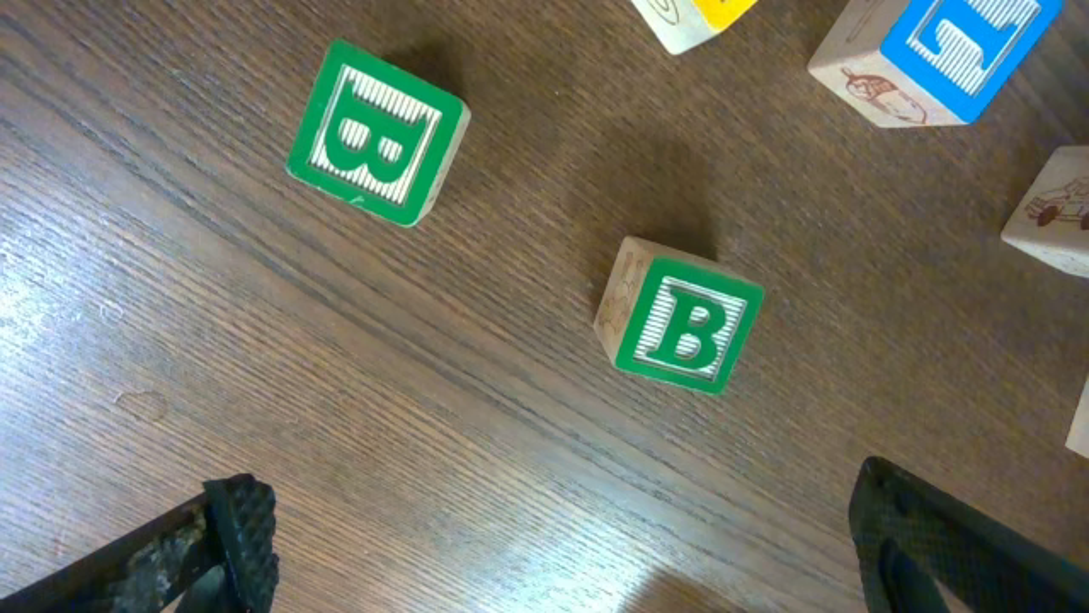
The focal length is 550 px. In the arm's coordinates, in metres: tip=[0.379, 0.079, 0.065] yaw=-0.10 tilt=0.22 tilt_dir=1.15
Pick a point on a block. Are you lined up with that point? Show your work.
Block: pixel (383, 121)
Where the gripper would land: (526, 359)
Gap right in the image ≈ -0.032 m
Gap up in the image ≈ 0.065 m
Image right, in the arm's axes = (cos(yaw), sin(yaw)) = (cos(-0.10), sin(-0.10)) = (0.995, -0.100)
Image up, in the arm's axes = (-sin(yaw), cos(yaw)) = (0.100, 0.995)
Move = gap right × image right + gap up × image up = -0.032 × (0.995, -0.100) + 0.065 × (0.100, 0.995) = (-0.025, 0.068) m
Target = tip + move = (0.379, 0.079) + (-0.025, 0.068) = (0.354, 0.147) m
Distance to move = √((-0.025)² + 0.068²) = 0.072 m
Lined up (within 0.02 m)? 0.072 ≥ 0.02, so no
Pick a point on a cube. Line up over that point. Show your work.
Cube: pixel (916, 58)
Where the gripper would land: (526, 359)
Gap right in the image ≈ 0.085 m
Gap up in the image ≈ 0.080 m
Image right, in the arm's axes = (cos(yaw), sin(yaw)) = (cos(-0.10), sin(-0.10)) = (0.995, -0.100)
Image up, in the arm's axes = (-sin(yaw), cos(yaw)) = (0.100, 0.995)
Move = gap right × image right + gap up × image up = 0.085 × (0.995, -0.100) + 0.080 × (0.100, 0.995) = (0.093, 0.071) m
Target = tip + move = (0.379, 0.079) + (0.093, 0.071) = (0.472, 0.150) m
Distance to move = √(0.093² + 0.071²) = 0.117 m
Lined up to begin with (within 0.02 m)? 0.117 ≥ 0.02, so no
